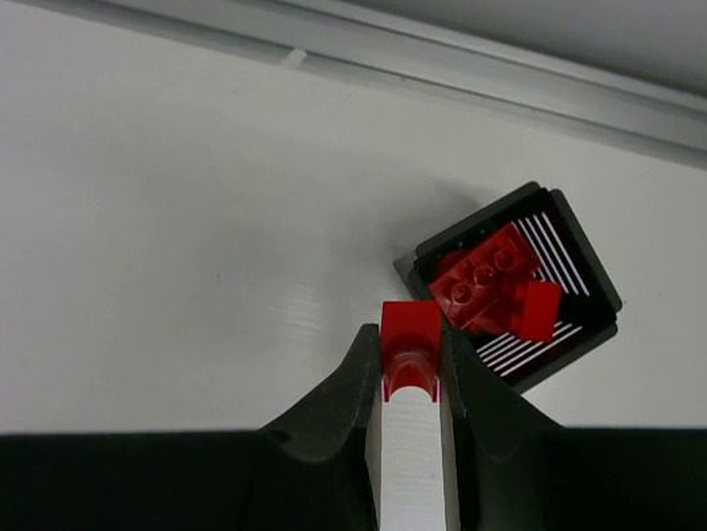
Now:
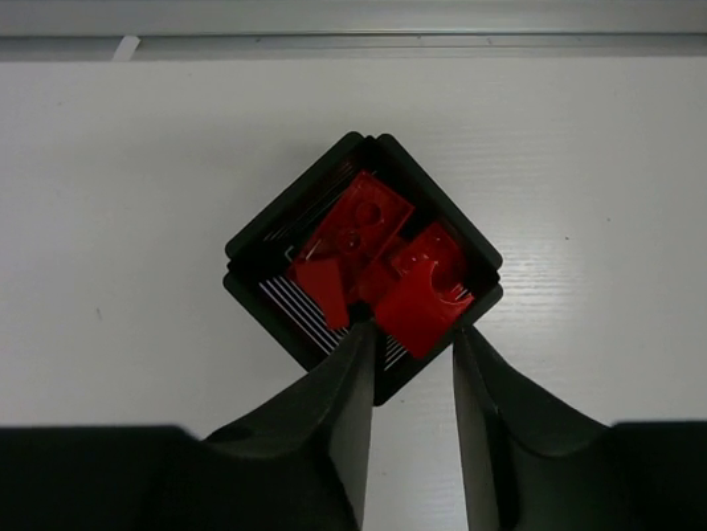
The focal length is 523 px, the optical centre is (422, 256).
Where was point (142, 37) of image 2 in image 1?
[306, 52]
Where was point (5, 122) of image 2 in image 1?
[178, 95]
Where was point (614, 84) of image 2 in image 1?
[683, 187]
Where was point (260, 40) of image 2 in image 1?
[405, 80]
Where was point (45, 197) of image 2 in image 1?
[195, 167]
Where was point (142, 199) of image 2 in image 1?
[280, 188]
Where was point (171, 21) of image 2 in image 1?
[335, 46]
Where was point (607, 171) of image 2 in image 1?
[664, 255]
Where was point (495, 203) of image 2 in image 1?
hidden
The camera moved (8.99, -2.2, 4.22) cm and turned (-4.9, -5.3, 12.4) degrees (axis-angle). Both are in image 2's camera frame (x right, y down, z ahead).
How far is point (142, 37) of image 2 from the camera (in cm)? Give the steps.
Same point in image 1: (306, 52)
Lens distortion: small
With the camera's turn undone = (306, 52) rotated by (4.9, 5.3, -12.4) degrees = (306, 29)
Shift in x = 306 − 142 = 164 px
Pixels from centre = 306 − 422 = -116 px
Depth = (focal length × move right − pixels from centre × move ahead) ÷ shift = (523 × 8.99 − (-116) × 4.22) ÷ 164 = (4701.77 − (-489.52)) ÷ 164 = 5191.29 ÷ 164 = 31.7 cm
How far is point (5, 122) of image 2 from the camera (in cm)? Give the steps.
Same point in image 1: (178, 95)
Lens distortion: small
With the camera's turn undone = (178, 95) rotated by (4.9, 5.3, -12.4) degrees = (196, 104)
Shift in x = 196 − 5 = 191 px
Pixels from centre = 196 − 422 = -226 px
Depth = (focal length × move right − pixels from centre × move ahead) ÷ shift = (523 × 8.99 − (-226) × 4.22) ÷ 191 = (4701.77 − (-953.72)) ÷ 191 = 5655.49 ÷ 191 = 29.6 cm
